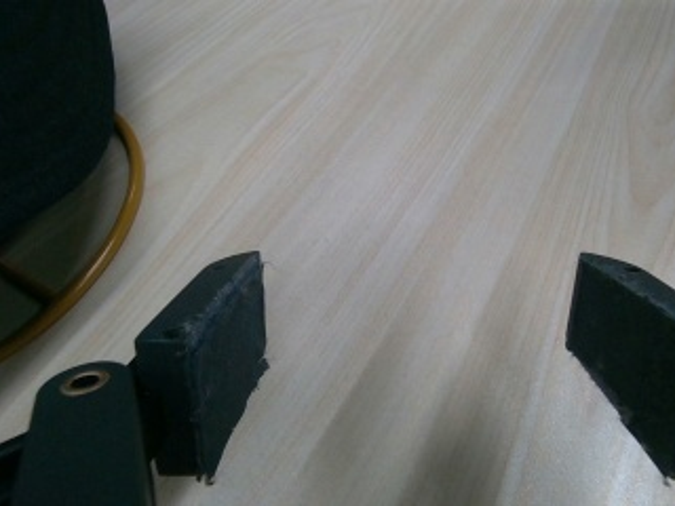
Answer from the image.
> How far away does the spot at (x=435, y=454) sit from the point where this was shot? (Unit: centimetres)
Maybe 12.4 cm.
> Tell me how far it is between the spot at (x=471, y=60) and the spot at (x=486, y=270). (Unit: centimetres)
About 12.3 cm apart.
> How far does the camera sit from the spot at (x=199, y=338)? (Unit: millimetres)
The camera is 72 mm from the spot at (x=199, y=338).
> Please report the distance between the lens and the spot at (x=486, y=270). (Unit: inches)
The spot at (x=486, y=270) sits about 6.1 in away.
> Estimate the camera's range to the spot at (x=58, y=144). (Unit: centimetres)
It's about 13.0 cm away.
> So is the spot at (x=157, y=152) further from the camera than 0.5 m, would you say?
nope
